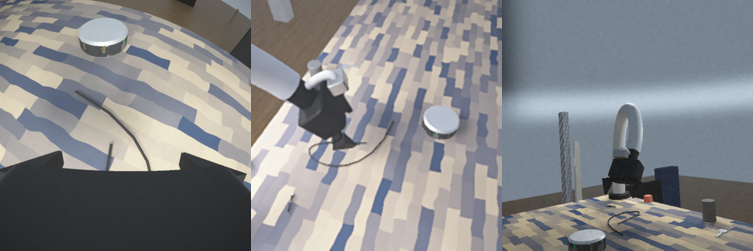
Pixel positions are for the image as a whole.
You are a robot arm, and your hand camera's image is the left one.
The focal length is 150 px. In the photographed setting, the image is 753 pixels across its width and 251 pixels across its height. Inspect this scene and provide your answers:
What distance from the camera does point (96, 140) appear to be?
18.8 centimetres

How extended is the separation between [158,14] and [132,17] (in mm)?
1748

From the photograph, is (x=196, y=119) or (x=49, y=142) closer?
(x=49, y=142)

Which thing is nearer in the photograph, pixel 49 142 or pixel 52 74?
pixel 49 142

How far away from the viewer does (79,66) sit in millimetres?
224

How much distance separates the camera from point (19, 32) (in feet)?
0.827

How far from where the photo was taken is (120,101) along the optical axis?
0.209 meters

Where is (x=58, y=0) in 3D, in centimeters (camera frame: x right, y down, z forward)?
(-20.1, -38.1, 30.8)

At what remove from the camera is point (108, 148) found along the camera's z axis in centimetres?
18.6

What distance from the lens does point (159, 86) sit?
0.223m

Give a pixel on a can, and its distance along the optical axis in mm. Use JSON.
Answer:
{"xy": [103, 37], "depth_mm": 204}

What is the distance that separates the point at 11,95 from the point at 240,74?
18.42 inches

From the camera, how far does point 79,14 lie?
277 millimetres

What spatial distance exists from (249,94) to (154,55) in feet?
0.751

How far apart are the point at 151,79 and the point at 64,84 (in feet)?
0.445

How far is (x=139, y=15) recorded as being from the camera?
28.9 cm

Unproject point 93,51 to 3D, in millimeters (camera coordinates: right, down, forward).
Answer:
(-50, -118, 215)
